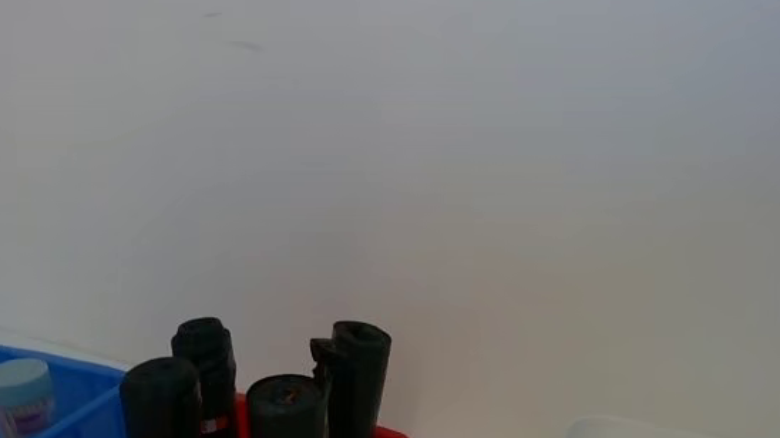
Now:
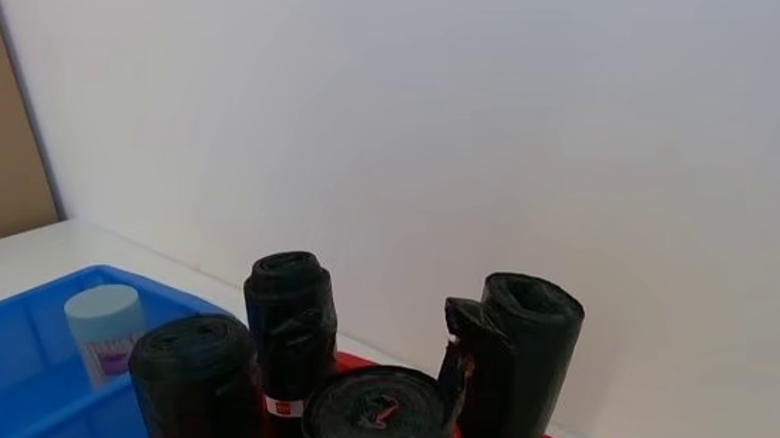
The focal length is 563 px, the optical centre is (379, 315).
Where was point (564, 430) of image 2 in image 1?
hidden
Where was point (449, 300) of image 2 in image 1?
[312, 340]
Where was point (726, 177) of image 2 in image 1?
[466, 258]
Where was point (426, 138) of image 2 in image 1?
[280, 235]
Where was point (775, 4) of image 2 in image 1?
[474, 168]
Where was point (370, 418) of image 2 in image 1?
[283, 399]
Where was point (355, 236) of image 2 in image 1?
[225, 307]
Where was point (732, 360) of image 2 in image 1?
[487, 369]
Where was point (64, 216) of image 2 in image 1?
out of view
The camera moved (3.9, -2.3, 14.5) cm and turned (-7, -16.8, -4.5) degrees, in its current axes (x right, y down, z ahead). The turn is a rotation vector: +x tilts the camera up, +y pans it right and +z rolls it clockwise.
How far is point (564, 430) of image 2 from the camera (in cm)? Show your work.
Match in image 1: hidden, so can't triangulate
Estimated depth ≈ 40.9 cm
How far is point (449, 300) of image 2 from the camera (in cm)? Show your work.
Match in image 1: (312, 340)
Lens distortion: small
Corrected for the turn = (312, 340) rotated by (7, 16.8, 4.5) degrees = (479, 272)
Disparity in x = 479 - 449 = 30 px
Pixels from centre = 479 - 379 = 100 px
Depth = (focal length · move right - pixels from centre · move ahead) / disparity = (563 · 3.9 - 100 · 14.5) / 30 = (2195.7 - 1450) / 30 = 745.7 / 30 = 24.9 cm
